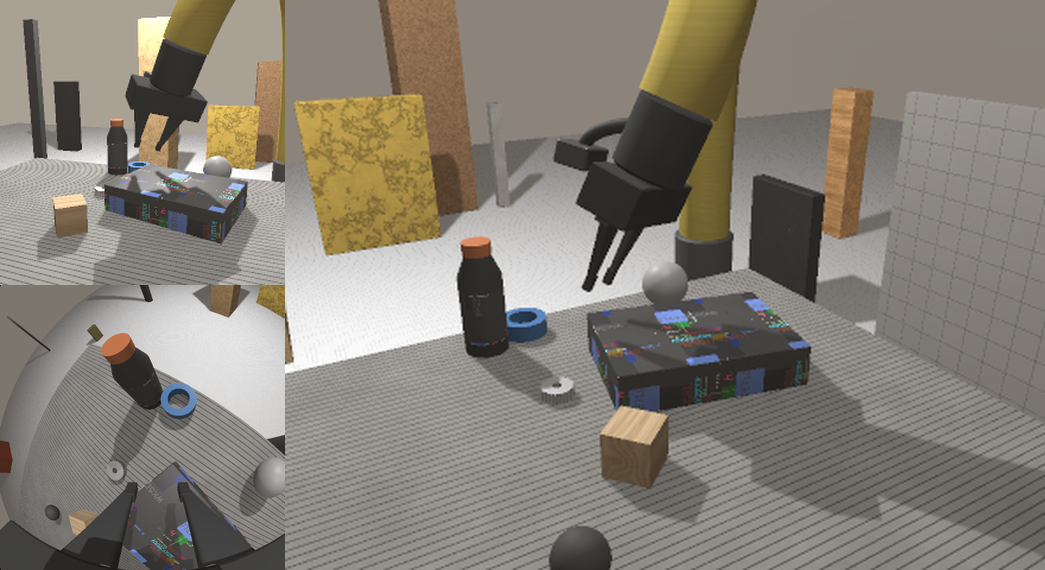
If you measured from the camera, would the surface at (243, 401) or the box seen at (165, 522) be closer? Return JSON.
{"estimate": "box seen at (165, 522)"}
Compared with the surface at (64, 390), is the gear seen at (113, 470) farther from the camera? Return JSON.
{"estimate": false}
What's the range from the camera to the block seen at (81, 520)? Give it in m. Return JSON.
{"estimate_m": 0.170}
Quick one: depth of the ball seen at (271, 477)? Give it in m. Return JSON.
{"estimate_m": 0.091}
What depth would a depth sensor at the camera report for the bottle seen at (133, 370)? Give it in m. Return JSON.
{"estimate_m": 0.119}
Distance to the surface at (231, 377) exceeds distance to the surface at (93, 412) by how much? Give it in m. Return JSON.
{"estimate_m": 0.502}
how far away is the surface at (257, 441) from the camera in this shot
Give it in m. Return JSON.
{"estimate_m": 0.144}
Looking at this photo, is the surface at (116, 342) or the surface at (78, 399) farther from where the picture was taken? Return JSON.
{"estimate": "surface at (78, 399)"}
